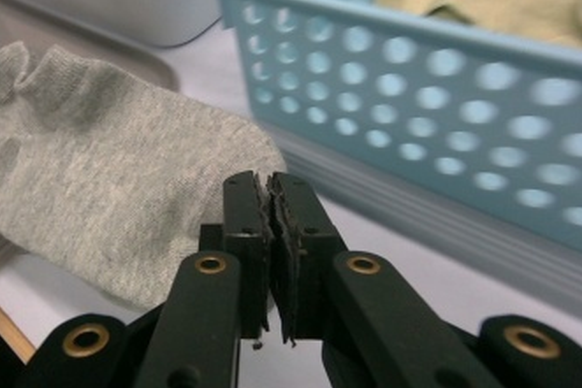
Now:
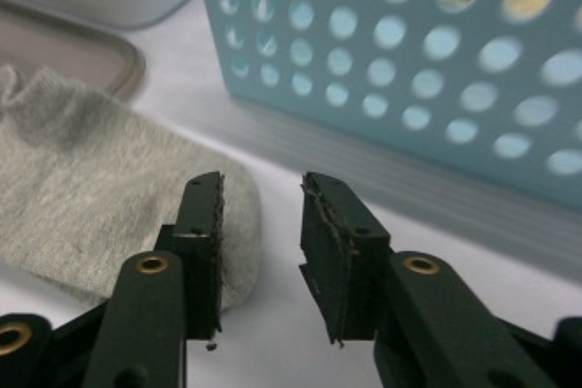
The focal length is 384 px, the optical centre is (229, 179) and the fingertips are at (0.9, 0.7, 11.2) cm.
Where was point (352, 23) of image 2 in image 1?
[359, 72]
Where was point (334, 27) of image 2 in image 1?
[345, 72]
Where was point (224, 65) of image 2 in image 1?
[248, 87]
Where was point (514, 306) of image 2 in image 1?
[476, 312]
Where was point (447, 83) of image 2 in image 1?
[436, 126]
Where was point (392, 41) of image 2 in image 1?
[392, 89]
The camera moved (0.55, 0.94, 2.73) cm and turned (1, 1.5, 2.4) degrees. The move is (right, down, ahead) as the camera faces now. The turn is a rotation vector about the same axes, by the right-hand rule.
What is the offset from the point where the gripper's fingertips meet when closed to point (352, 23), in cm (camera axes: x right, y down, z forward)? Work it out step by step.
Same point in image 1: (359, 72)
Lens distortion: small
Corrected for the turn = (359, 72) rotated by (-1, -1.5, -2.4) degrees = (343, 75)
Parallax in y = 75 − 23 = 52 px
Pixels from centre = 75 − 179 = -104 px
Depth = (focal length × move down − pixels from centre × move ahead) ÷ parallax = (384 × 0.94 − (-104) × 2.73) ÷ 52 = (360.96 − (-283.92)) ÷ 52 = 644.88 ÷ 52 = 12.4 cm
Right of the camera = (x − centre x) × depth ÷ focal length = (352 − 229) × 12.4 ÷ 384 = 4.0 cm
Down from the camera = (y − centre y) × depth ÷ focal length = (23 − 179) × 12.4 ÷ 384 = -5.0 cm
From the fingertips = (right, down, depth) − fingertips = (4.0, -5.0, 12.4) − (0.9, 0.7, 11.2) = (3.1, -5.7, 1.2) cm
Would closing now pinch that exact spot? no
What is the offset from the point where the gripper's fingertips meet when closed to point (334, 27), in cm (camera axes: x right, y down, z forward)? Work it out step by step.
Same point in image 1: (345, 72)
Lens distortion: small
Corrected for the turn = (345, 72) rotated by (-1, -1.5, -2.4) degrees = (329, 75)
Parallax in y = 75 − 27 = 48 px
Pixels from centre = 75 − 179 = -104 px
Depth = (focal length × move down − pixels from centre × move ahead) ÷ parallax = (384 × 0.94 − (-104) × 2.73) ÷ 48 = (360.96 − (-283.92)) ÷ 48 = 644.88 ÷ 48 = 13.4 cm
Right of the camera = (x − centre x) × depth ÷ focal length = (334 − 229) × 13.4 ÷ 384 = 3.7 cm
Down from the camera = (y − centre y) × depth ÷ focal length = (27 − 179) × 13.4 ÷ 384 = -5.3 cm
From the fingertips = (right, down, depth) − fingertips = (3.7, -5.3, 13.4) − (0.9, 0.7, 11.2) = (2.8, -6.0, 2.2) cm
Would closing now pinch that exact spot? no
